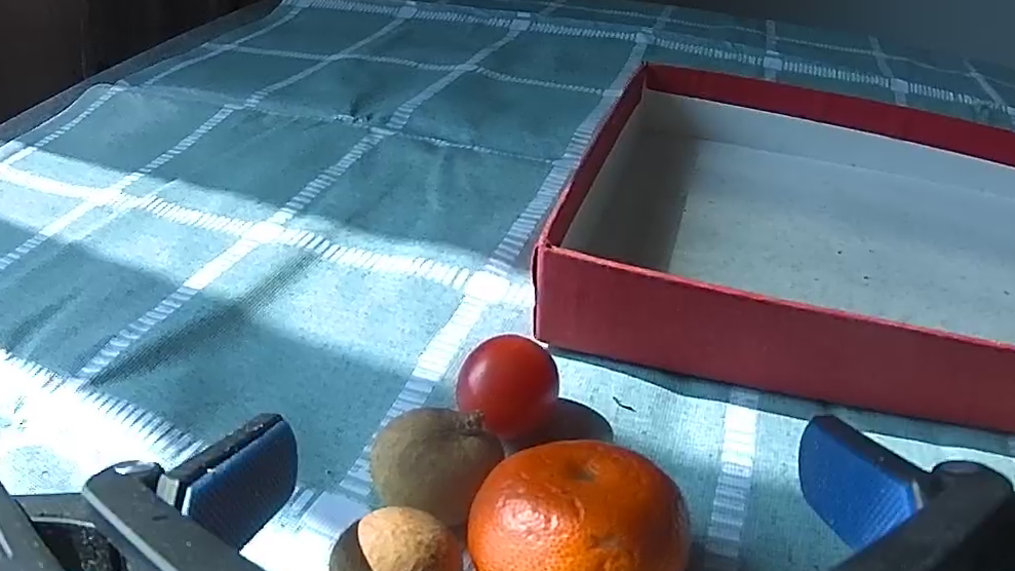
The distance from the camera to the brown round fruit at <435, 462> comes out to 16 cm.
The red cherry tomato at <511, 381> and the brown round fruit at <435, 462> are 4 cm apart.
